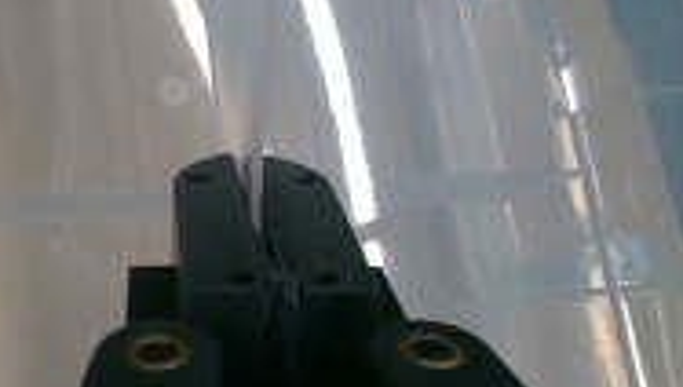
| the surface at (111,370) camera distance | 6.8 centimetres |
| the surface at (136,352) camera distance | 7.1 centimetres |
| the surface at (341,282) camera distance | 8.3 centimetres |
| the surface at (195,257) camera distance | 8.5 centimetres |
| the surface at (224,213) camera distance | 9.5 centimetres |
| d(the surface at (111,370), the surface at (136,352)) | 0.4 centimetres |
